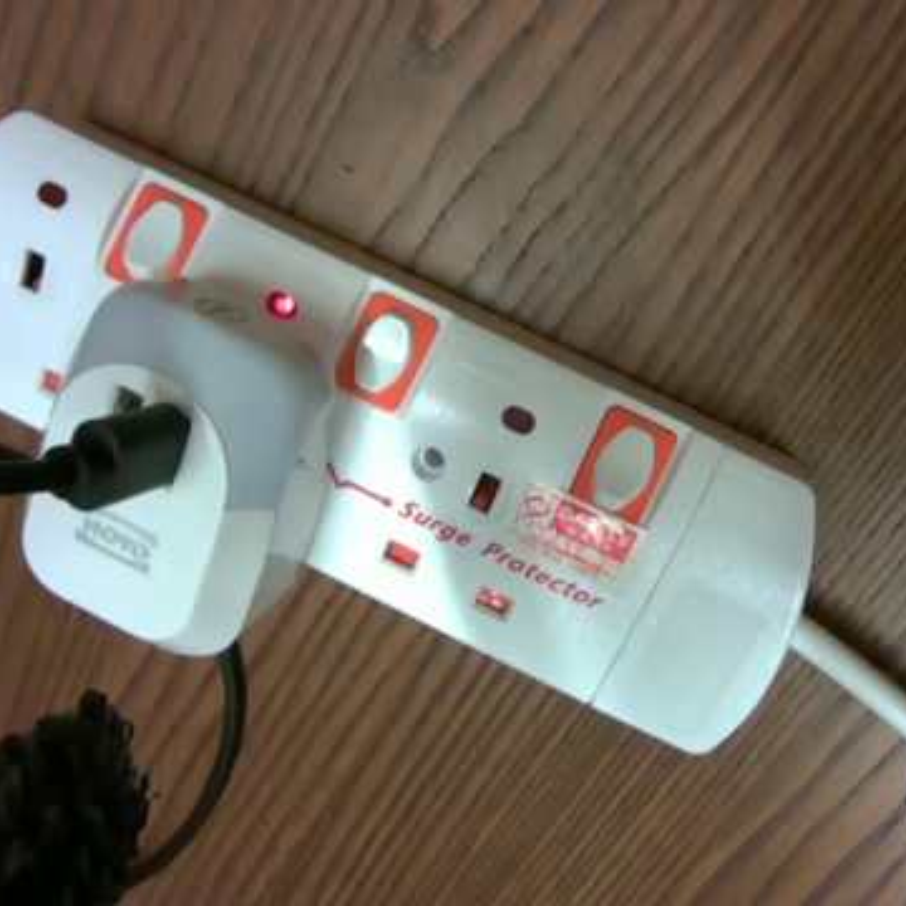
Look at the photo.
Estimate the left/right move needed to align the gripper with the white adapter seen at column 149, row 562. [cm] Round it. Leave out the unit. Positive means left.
+7
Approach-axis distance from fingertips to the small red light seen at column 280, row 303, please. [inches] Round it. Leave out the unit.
4
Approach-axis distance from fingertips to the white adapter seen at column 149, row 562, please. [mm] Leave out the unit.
55
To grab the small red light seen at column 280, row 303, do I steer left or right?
left
